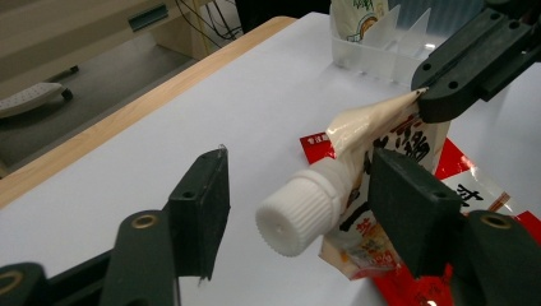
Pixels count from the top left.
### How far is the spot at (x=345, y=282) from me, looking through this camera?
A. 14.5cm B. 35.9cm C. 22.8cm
C

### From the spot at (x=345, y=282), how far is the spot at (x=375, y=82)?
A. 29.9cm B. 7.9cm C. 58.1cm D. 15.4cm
A

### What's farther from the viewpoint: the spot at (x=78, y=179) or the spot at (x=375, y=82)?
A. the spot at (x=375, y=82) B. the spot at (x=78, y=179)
A

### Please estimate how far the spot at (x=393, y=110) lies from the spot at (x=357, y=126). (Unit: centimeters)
1.5cm

